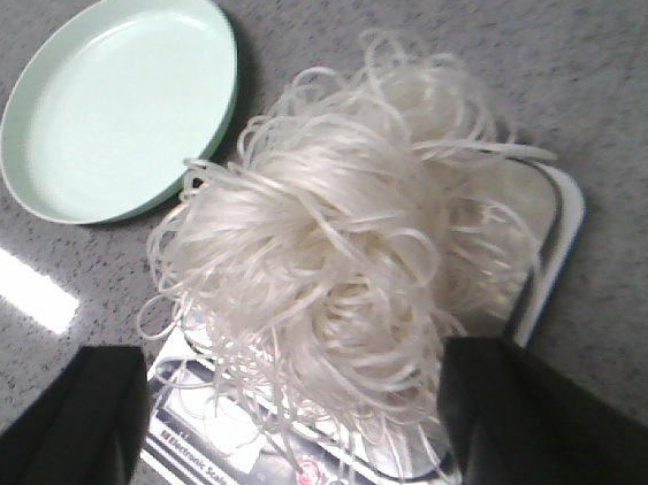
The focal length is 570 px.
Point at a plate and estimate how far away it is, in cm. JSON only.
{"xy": [124, 95], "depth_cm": 39.9}
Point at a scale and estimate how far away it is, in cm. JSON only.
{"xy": [213, 455], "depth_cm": 26.2}
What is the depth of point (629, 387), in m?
0.232
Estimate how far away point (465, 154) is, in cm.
22.1
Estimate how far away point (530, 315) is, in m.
0.236
